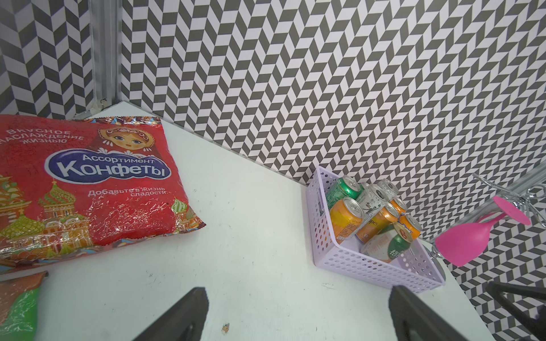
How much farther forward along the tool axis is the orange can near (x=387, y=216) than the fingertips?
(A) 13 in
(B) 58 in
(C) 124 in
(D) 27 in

A

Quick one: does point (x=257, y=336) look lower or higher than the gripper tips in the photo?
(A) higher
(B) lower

B

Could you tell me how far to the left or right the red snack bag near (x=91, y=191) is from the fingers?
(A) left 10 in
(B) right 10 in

A

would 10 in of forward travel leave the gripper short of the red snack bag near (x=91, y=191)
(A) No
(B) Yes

A

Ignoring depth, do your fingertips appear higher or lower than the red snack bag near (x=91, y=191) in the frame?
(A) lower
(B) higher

A

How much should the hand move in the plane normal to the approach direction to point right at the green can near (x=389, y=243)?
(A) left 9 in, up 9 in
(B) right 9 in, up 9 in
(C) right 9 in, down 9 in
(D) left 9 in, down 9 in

C

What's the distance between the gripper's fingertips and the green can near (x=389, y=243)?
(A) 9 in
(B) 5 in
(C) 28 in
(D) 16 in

D

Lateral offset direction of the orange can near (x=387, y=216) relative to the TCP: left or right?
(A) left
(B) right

B

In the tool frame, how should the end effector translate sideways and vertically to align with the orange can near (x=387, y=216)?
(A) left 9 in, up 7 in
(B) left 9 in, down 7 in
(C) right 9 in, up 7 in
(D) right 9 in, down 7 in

D

